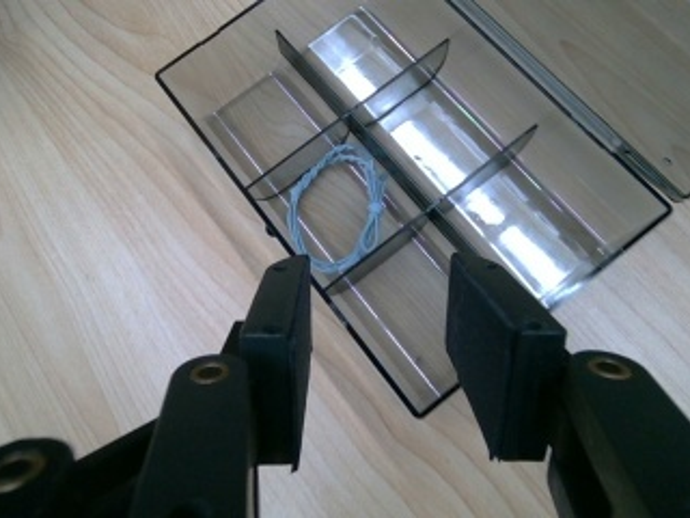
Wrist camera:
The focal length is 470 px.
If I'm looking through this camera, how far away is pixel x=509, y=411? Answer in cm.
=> roughly 7.5 cm
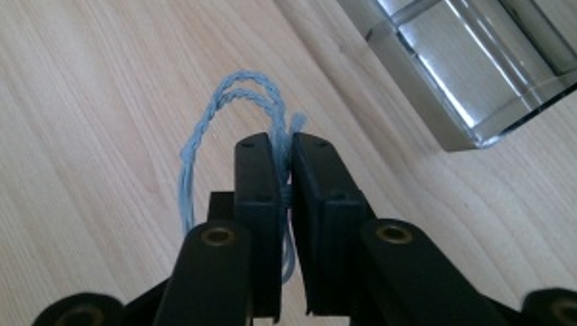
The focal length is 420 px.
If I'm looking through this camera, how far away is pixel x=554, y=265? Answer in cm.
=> roughly 19.9 cm
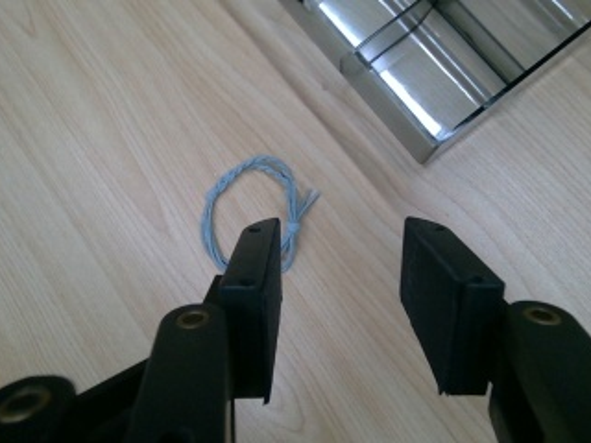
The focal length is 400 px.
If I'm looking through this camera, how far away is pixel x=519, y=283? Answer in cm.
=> roughly 19.0 cm
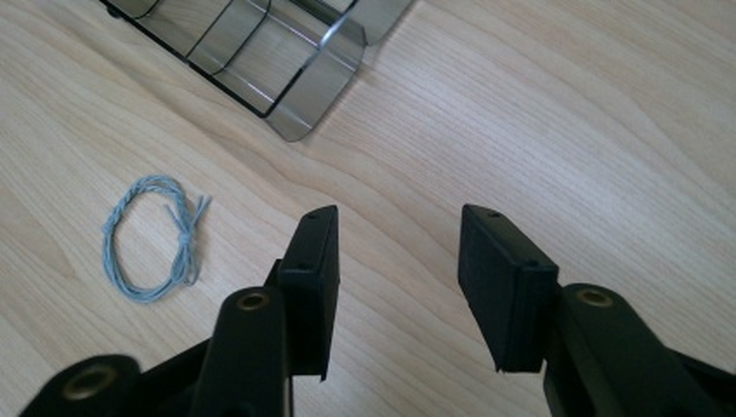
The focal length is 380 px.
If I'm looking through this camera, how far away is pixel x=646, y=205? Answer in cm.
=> roughly 17.0 cm
